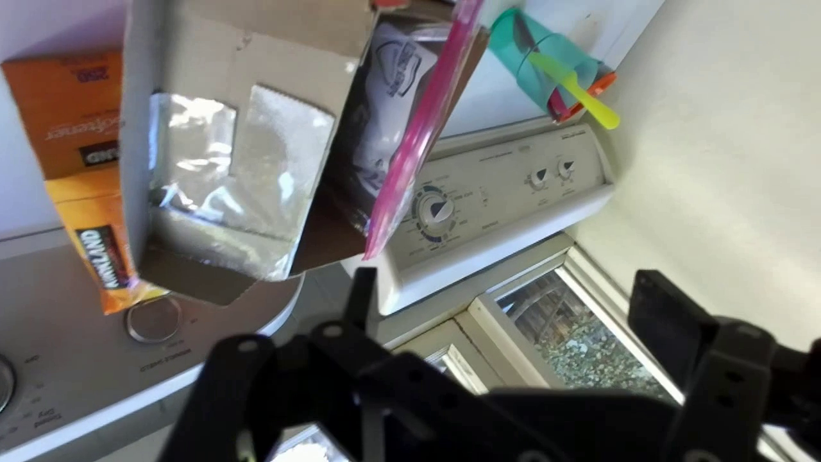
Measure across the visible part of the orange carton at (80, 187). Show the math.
True size ~ 17.3 cm
Edge pixels: (60, 54), (94, 277)
Size in the image = sqrt((94 - 60)**2 + (277 - 54)**2) = 226 px
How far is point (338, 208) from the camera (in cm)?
44.9
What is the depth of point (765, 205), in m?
0.943
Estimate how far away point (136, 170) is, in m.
0.286
